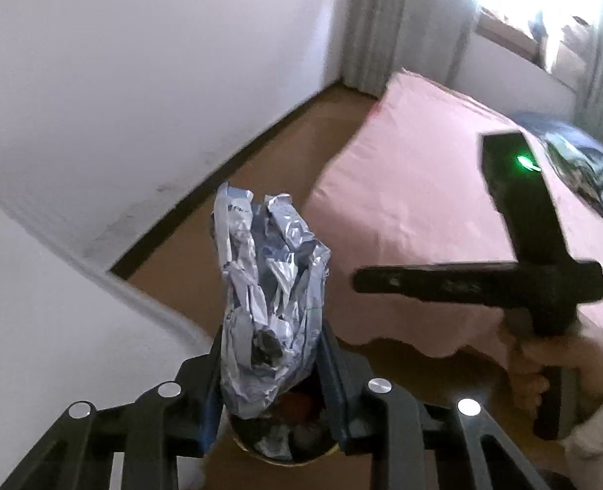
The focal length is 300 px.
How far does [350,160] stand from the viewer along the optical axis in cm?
73.8

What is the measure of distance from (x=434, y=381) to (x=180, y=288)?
855 millimetres

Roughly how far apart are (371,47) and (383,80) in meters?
0.328

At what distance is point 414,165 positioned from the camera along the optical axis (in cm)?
80.7

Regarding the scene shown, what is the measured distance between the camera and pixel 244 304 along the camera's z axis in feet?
0.333

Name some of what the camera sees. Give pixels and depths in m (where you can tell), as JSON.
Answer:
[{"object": "pink-covered bed", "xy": [440, 212], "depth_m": 0.679}, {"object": "round black trash bin", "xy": [287, 438], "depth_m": 0.582}, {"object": "crumpled silver foil wrapper", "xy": [269, 290]}]

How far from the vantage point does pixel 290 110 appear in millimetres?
1723

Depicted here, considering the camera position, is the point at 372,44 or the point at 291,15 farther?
the point at 372,44

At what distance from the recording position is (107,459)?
2.26 inches

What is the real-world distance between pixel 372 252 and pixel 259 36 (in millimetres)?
1079

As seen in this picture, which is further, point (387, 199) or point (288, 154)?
point (288, 154)

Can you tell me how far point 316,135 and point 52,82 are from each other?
1.504 m

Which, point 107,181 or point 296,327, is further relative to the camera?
point 107,181

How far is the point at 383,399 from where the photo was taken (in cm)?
7.6

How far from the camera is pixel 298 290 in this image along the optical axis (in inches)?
4.62

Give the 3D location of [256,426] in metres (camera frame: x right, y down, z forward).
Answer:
(-0.092, 0.409, 0.589)

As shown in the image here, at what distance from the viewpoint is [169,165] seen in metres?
0.940

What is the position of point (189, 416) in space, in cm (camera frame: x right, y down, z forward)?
(-3.1, 4.9, 7.2)
